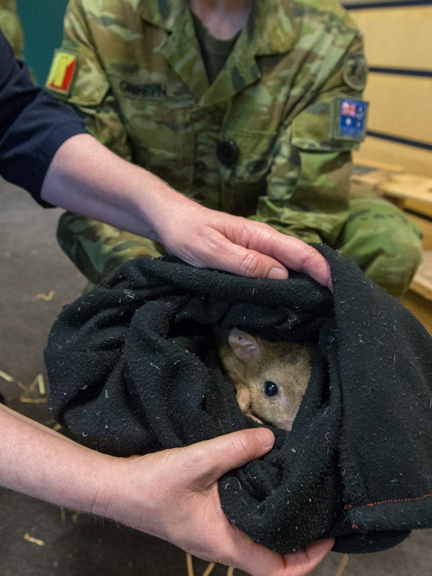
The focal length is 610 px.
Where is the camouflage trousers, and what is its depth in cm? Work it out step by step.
Pixel: (357, 242)
Edges: (60, 242), (420, 242)
Apparent size = 420 - 60 = 360 px
Physical size ≈ 58.0 cm
Distance = focal length · physical size / apparent size = 610 · 58.0 / 360 = 98.3 cm
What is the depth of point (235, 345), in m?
0.651
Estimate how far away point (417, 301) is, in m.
1.119
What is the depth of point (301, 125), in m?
0.982
